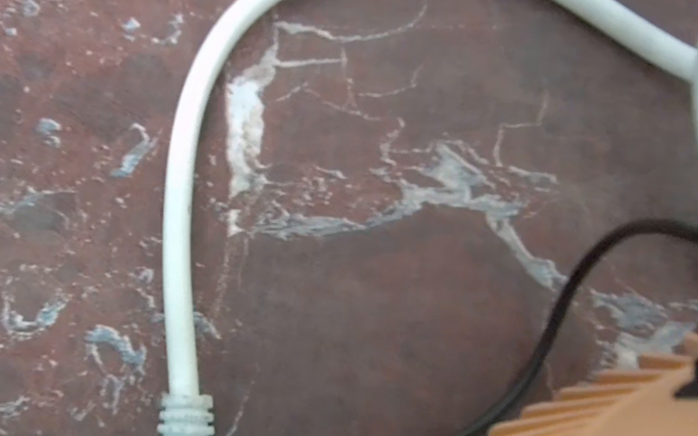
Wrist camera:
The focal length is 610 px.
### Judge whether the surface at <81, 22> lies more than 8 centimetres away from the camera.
Yes

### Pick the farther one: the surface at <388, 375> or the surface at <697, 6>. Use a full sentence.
Depth comparison of the surface at <388, 375> and the surface at <697, 6>: the farther is the surface at <697, 6>.

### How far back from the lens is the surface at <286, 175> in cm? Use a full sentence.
Seen from the camera, the surface at <286, 175> lies at a depth of 17.2 centimetres.

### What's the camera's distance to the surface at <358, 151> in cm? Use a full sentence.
The estimated depth of the surface at <358, 151> from the camera is 17.9 centimetres.

